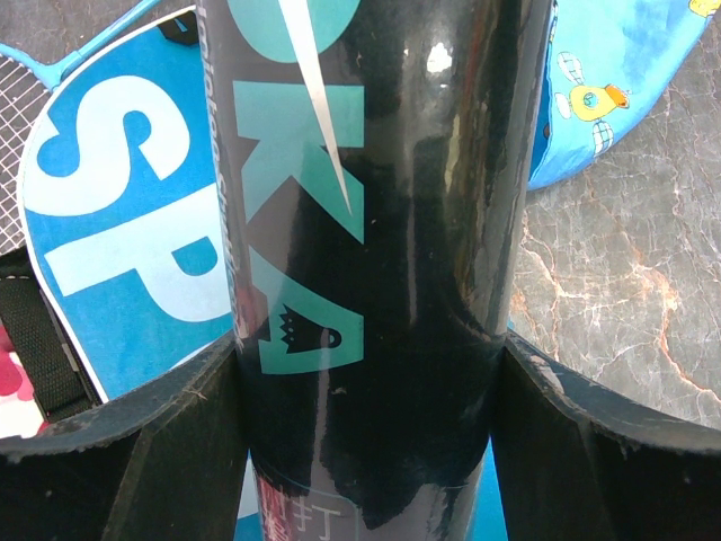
[INFO] lens-to-surface at (526,55) distance (centimeters): 7.8
[INFO] more distant of the surface at (140,265) / the surface at (250,440): surface at (140,265)
[INFO] depth reading for the surface at (30,161) (centimeters): 28.1
[INFO] line length the surface at (103,395) to the surface at (79,353) (centimeters): 2.5
[INFO] depth at the surface at (79,353) (centimeters): 25.2
[INFO] measured depth of the surface at (157,417) (centimeters): 8.0
